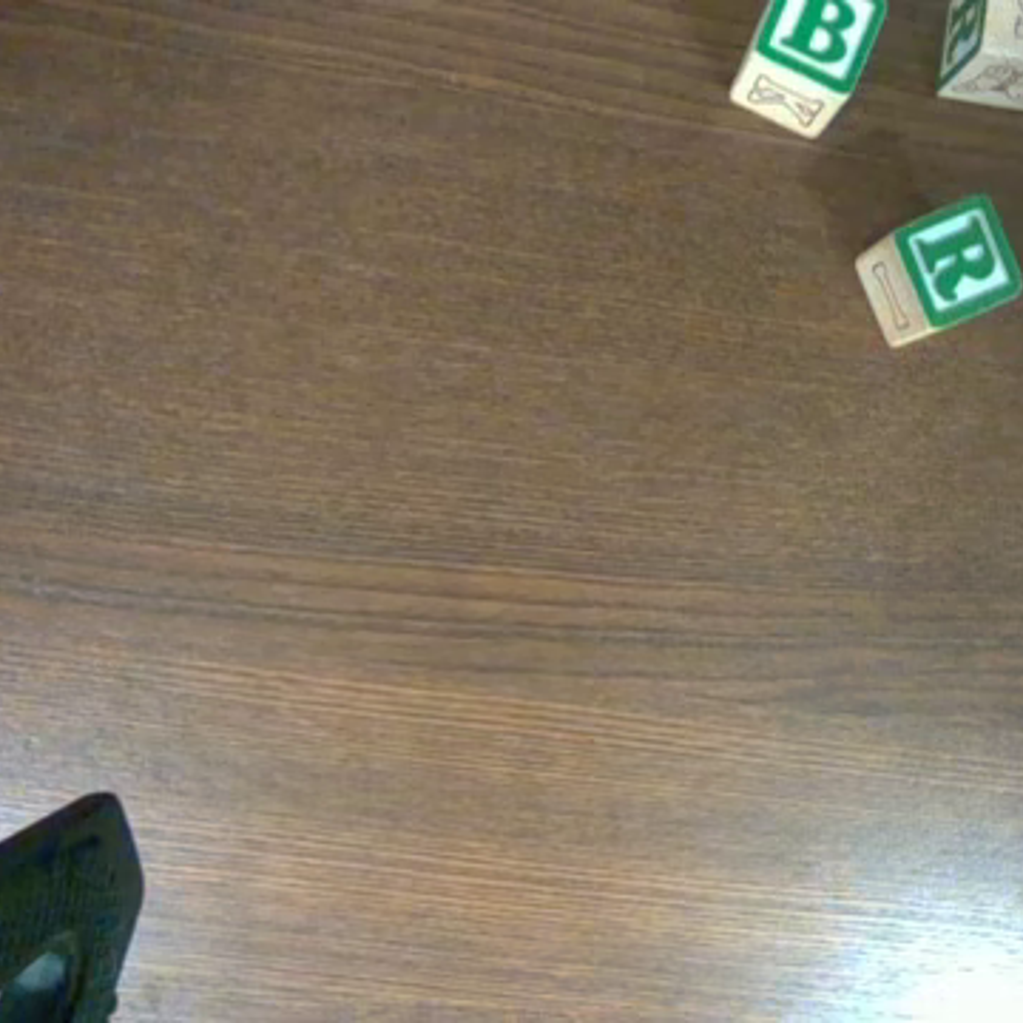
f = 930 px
Question: Would the green-faced block at (956,254) be left of centre in a horizontally flipped copy of this image?
Answer: Yes

Question: If a curtain were drawn across the photo starting from the right edge, would the green-faced block at (956,254) be hidden before the centre is?
Answer: Yes

